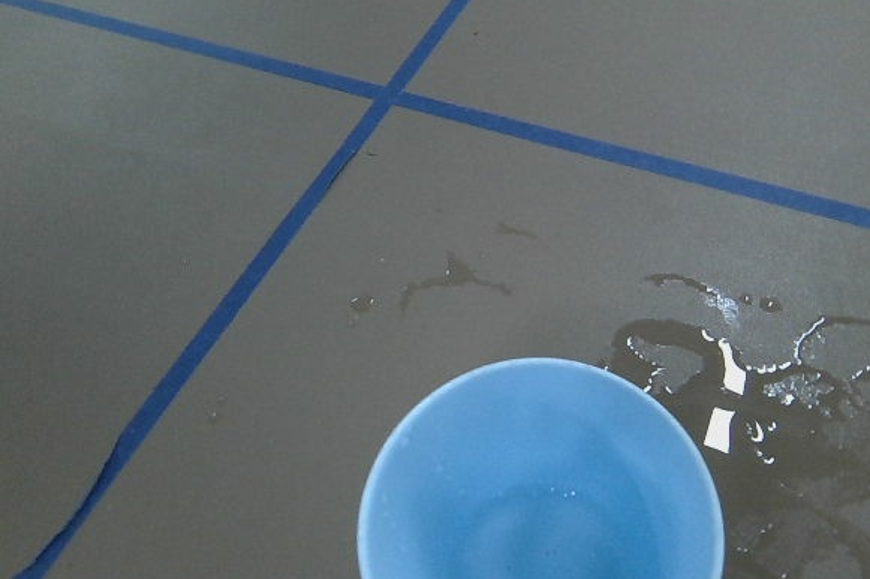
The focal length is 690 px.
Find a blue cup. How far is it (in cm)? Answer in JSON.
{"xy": [541, 537], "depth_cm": 22.0}
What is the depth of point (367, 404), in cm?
25.8
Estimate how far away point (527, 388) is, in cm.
17.9
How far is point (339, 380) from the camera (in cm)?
26.4
